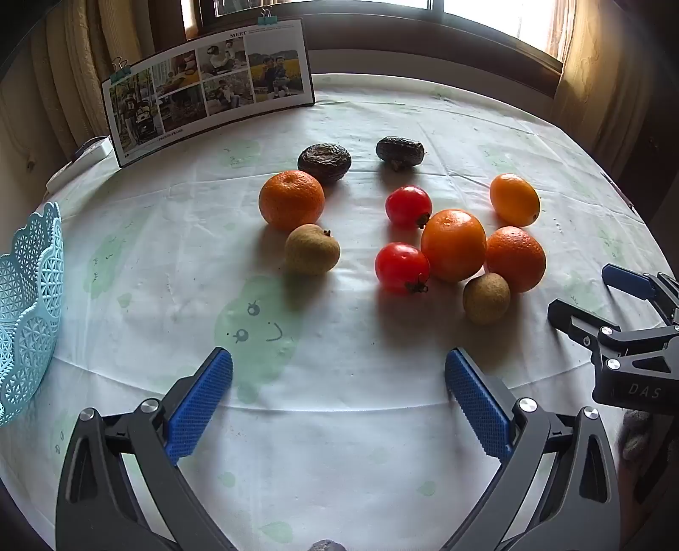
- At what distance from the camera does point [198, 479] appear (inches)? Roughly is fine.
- 3in.
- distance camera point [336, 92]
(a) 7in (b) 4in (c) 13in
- c
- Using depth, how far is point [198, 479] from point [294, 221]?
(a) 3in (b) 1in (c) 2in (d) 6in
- d
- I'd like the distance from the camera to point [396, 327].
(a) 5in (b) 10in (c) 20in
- a
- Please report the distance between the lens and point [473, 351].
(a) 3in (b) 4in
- b
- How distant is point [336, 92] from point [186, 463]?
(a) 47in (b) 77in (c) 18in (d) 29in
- c
